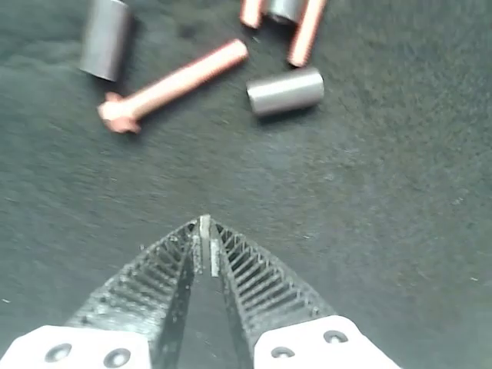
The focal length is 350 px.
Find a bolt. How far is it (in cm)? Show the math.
Position in the image: (173, 84)
Opposite edges: (103, 120), (243, 60)
Size in pixels = sqrt((243 - 103)**2 + (120 - 60)**2) = 152 px
Physical size ~ 7.8 cm
Distance = focal length * physical size / size in pixels = 350 * 7.8 / 152 = 18.0 cm
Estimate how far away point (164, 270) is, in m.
0.102
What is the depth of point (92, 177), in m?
0.187
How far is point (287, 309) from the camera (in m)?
0.088
